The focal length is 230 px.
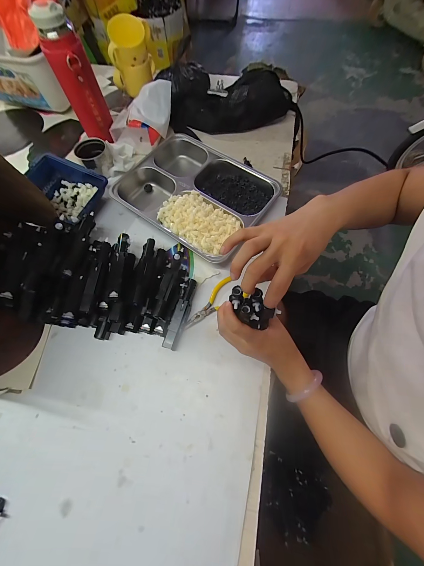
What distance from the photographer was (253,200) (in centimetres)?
44.7

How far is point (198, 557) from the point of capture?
281 mm

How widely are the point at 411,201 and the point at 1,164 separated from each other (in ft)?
1.876

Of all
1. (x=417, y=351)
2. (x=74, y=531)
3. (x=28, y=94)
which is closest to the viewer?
(x=417, y=351)

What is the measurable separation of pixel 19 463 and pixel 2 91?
2.563 feet

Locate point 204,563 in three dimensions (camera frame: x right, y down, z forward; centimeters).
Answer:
(-0.9, 34.5, 27.9)

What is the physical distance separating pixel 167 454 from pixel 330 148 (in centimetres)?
178.1

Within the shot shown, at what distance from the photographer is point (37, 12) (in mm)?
332

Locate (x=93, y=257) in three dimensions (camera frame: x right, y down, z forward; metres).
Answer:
(-0.199, -0.042, 0.378)

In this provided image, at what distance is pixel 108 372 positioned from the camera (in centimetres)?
36.3

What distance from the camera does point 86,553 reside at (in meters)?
0.285

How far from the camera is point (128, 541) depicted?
0.949ft

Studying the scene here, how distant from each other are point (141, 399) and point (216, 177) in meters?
0.433

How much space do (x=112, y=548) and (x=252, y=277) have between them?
15.16 inches

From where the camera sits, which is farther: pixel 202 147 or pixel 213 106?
pixel 213 106

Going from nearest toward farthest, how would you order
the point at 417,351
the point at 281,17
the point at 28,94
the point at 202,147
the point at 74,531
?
the point at 417,351 → the point at 74,531 → the point at 202,147 → the point at 28,94 → the point at 281,17

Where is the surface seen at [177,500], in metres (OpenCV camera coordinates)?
(-0.046, 0.290, 0.302)

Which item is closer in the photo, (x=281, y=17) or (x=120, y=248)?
(x=120, y=248)

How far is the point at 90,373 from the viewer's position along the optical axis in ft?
1.192

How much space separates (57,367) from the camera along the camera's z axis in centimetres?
36.6

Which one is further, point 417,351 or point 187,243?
point 187,243

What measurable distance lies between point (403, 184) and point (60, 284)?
0.532 metres

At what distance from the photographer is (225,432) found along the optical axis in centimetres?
32.4
